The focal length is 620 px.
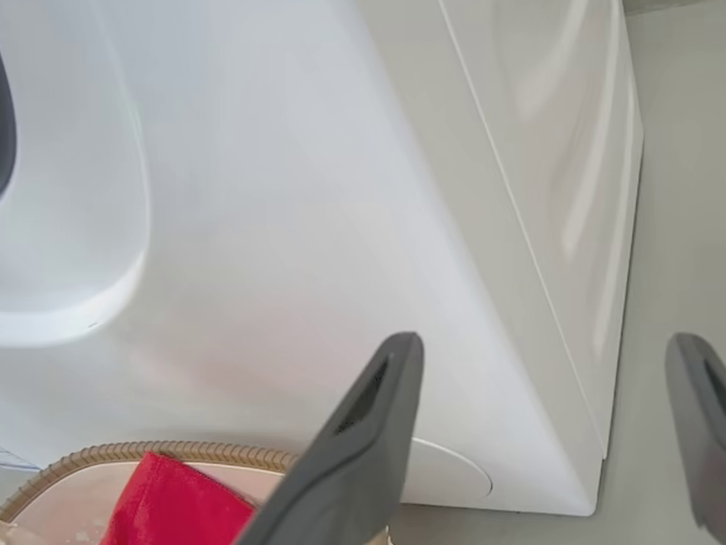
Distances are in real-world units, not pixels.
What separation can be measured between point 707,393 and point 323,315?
8.63 inches

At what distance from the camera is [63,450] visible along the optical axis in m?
0.580

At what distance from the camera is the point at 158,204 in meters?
0.267

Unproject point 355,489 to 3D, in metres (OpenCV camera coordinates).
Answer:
(-0.001, 0.028, 0.080)

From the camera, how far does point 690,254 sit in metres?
0.517

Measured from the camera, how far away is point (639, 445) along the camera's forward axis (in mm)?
416

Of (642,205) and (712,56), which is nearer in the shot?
(642,205)

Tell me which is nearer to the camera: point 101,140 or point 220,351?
point 101,140

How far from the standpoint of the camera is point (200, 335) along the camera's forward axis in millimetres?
341

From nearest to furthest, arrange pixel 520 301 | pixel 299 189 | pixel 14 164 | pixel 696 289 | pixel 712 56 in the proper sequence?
1. pixel 299 189
2. pixel 520 301
3. pixel 14 164
4. pixel 696 289
5. pixel 712 56

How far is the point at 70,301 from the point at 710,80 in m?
0.700

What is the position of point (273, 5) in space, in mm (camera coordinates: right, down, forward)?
(-24, -73, 182)

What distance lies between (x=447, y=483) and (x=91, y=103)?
281mm

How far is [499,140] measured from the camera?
261mm

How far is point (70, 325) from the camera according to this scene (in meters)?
0.390

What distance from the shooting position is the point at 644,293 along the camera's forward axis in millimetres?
510

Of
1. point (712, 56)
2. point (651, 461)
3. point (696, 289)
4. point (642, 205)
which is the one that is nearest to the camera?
point (651, 461)

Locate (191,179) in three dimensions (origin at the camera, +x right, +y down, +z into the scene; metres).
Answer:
(-0.061, -0.034, 0.250)

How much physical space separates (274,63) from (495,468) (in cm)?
26.2

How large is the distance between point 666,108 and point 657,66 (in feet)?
0.332

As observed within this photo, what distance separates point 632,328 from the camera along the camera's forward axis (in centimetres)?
49.0

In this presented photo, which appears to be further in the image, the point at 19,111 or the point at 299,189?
the point at 19,111

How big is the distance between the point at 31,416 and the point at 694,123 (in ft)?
2.265
